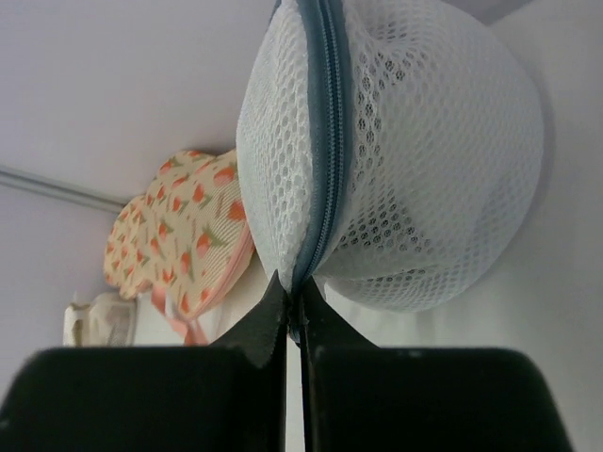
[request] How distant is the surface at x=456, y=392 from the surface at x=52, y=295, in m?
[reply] 0.833 metres
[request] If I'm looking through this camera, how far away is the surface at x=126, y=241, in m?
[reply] 0.645 metres
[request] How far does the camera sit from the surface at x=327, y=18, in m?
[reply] 0.097 metres
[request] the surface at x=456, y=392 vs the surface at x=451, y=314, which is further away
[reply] the surface at x=451, y=314
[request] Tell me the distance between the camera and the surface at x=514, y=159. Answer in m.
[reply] 0.127 metres
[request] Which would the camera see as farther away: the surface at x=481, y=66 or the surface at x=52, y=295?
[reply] the surface at x=52, y=295
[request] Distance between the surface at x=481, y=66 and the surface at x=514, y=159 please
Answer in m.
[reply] 0.034 metres
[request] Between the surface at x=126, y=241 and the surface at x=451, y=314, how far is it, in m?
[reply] 0.596 metres
